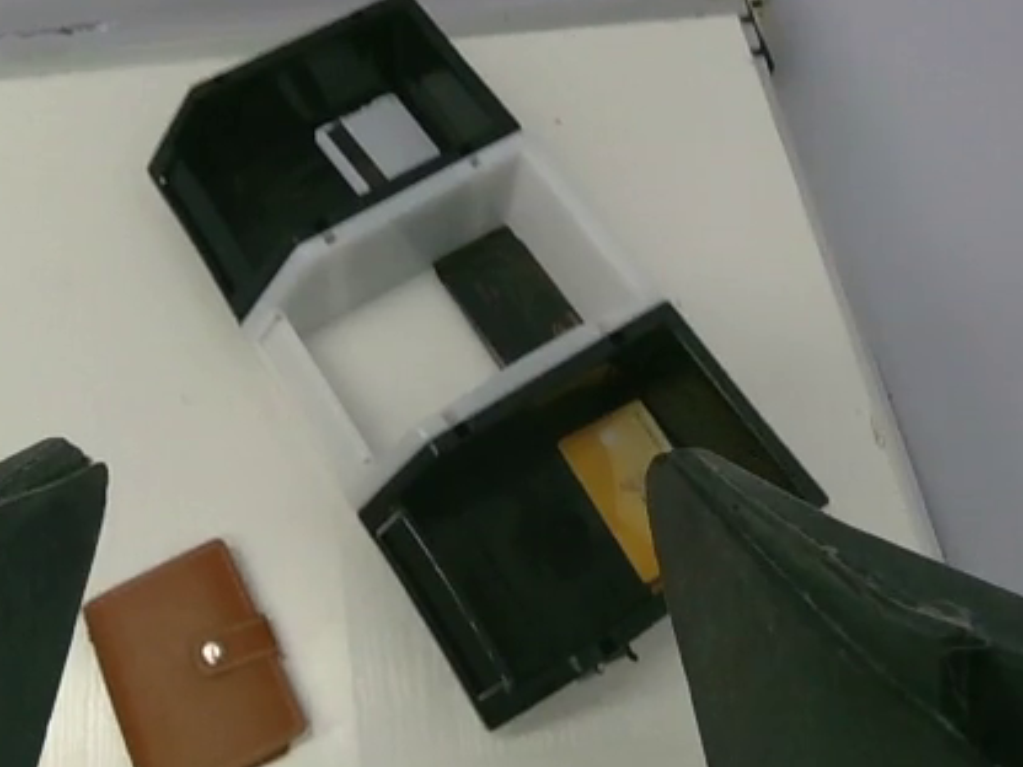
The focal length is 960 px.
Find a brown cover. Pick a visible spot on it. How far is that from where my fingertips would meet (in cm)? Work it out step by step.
Where the fingertips would meet: at (381, 465), depth ≈ 14.9 cm
Brown cover: at (207, 709), depth ≈ 45.4 cm
Forward = object depth - fingertip depth = 45.4 - 14.9 = 30.5 cm
Right of the fingertips ≈ -8.8 cm
Down from the fingertips ≈ 15.4 cm
Distance = √(forward² + right² + down²) = √(30.5² + (-8.8)² + 15.4²) = 35.3 cm
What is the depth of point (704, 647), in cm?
12.2
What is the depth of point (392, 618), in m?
0.493
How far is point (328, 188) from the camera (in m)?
0.593
